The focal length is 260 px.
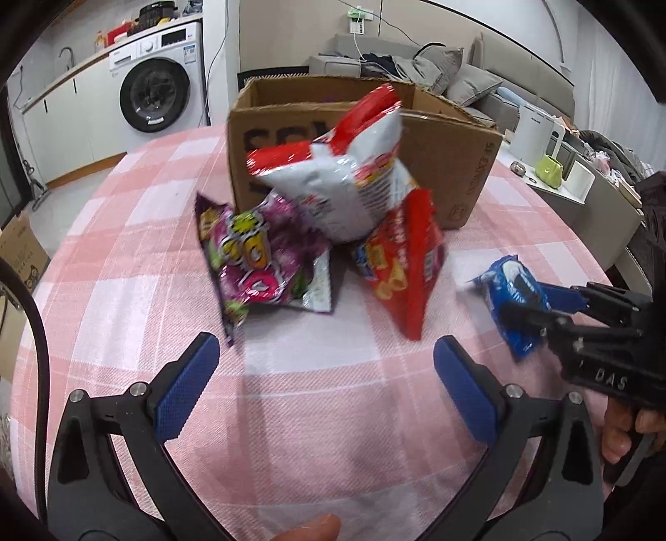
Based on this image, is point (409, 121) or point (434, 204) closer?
point (409, 121)

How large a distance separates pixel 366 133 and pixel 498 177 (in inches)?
13.34

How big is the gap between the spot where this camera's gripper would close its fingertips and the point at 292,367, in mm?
37

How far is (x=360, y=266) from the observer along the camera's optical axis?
0.174 meters

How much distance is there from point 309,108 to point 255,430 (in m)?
0.189

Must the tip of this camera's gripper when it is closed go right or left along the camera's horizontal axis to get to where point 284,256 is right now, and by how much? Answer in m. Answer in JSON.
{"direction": "left", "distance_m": 0.027}

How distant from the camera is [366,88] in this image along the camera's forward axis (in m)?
0.253

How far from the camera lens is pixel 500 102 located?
1512mm

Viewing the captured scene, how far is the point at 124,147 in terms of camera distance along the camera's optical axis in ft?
4.898

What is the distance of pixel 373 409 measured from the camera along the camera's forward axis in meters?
0.121

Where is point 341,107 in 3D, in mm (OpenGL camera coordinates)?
(9, 95, -137)

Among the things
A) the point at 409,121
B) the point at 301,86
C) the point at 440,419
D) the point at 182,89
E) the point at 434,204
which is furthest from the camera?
the point at 182,89

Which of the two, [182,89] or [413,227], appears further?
[182,89]

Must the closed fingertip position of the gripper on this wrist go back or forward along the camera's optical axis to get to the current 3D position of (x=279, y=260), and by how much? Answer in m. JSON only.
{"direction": "forward", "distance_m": 0.031}

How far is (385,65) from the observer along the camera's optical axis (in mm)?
1552

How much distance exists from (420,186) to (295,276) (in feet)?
0.384

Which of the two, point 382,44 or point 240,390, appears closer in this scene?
point 240,390

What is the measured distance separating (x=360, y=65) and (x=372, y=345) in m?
1.660

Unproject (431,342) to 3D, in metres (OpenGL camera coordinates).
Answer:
(0.065, -0.051, -0.145)

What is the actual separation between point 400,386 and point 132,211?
1.196 feet

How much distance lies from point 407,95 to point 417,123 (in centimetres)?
22.8

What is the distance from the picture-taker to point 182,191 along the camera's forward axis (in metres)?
0.299

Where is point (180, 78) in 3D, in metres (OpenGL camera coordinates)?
(-1.024, 1.285, -1.221)

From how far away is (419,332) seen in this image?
0.146 m

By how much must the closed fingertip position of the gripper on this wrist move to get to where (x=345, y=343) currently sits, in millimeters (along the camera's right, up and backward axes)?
(12, -16, -21)

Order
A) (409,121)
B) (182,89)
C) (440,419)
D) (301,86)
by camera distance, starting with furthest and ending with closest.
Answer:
(182,89), (301,86), (409,121), (440,419)

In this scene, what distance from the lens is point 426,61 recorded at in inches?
62.31
